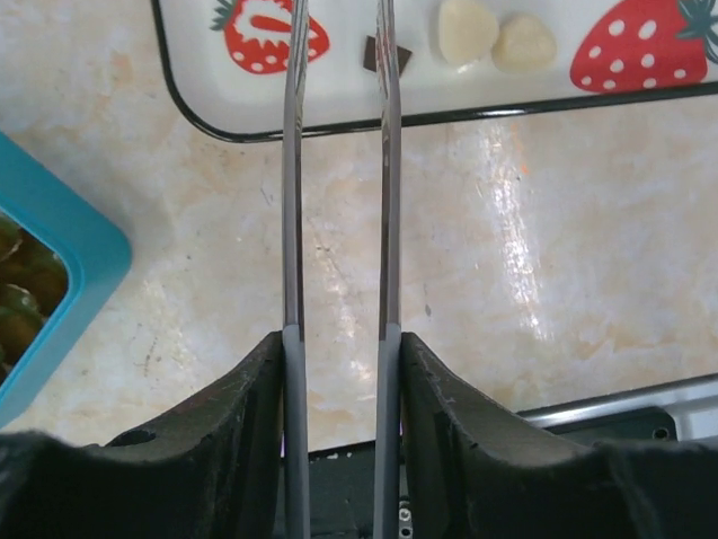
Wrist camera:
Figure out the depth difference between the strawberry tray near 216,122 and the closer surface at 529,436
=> About 21.8 centimetres
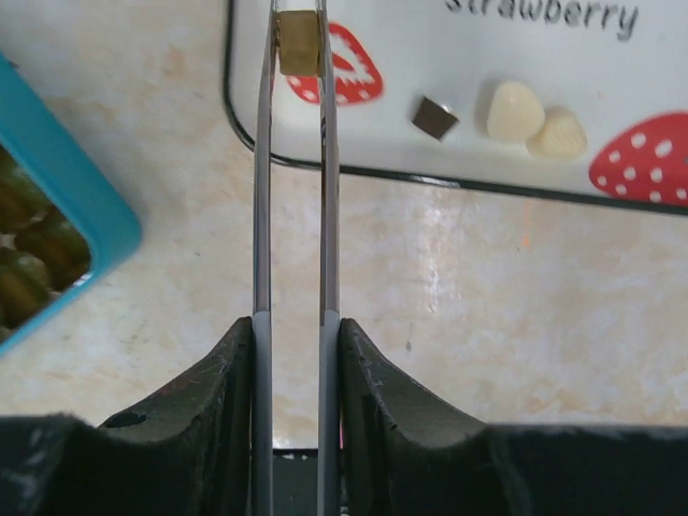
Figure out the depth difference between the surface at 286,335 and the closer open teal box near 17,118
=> About 8.3 centimetres
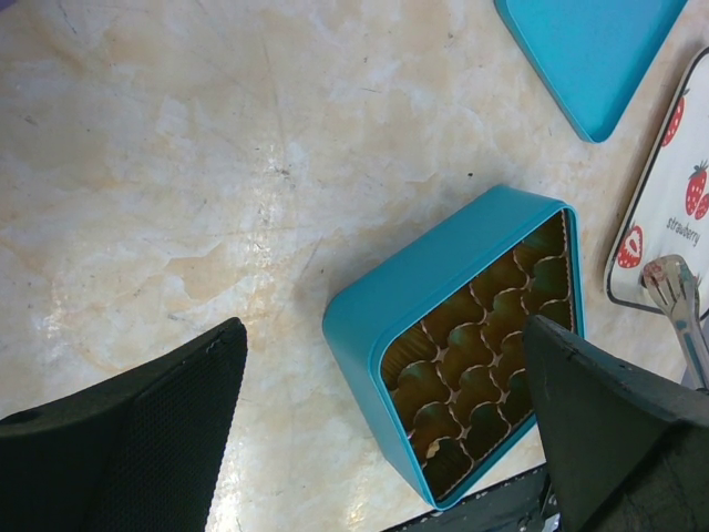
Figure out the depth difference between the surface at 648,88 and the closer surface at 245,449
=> About 11.3 centimetres
